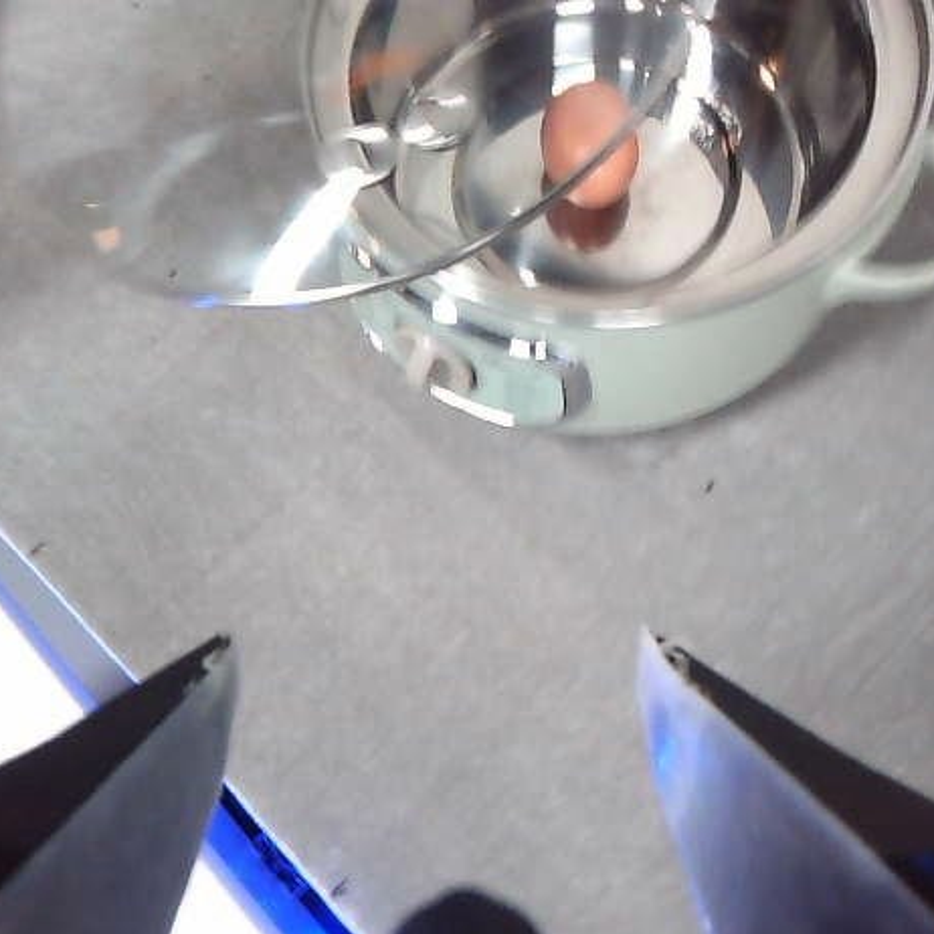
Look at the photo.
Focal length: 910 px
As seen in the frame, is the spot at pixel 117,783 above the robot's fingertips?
no

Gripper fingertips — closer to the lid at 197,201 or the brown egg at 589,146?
brown egg

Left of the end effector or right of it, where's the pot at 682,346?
right

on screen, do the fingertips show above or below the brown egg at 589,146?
below

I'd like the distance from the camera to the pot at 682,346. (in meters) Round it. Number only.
0.34

